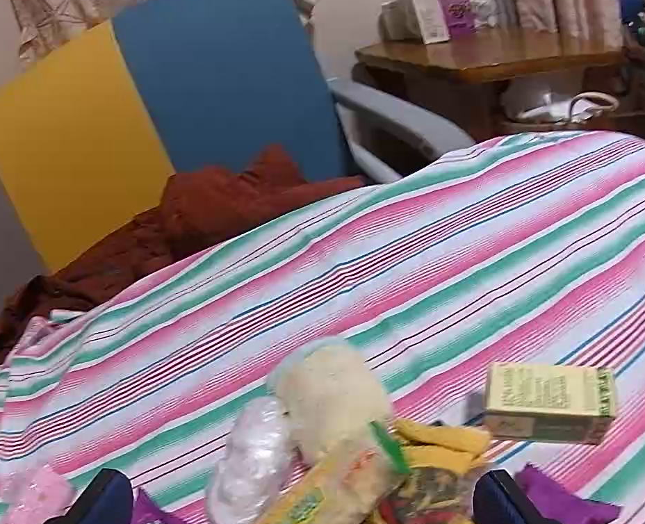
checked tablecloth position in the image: Not in the image
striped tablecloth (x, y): (511, 251)
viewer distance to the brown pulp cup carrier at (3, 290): Not found
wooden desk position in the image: (491, 50)
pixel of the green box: (550, 404)
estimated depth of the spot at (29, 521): 200mm
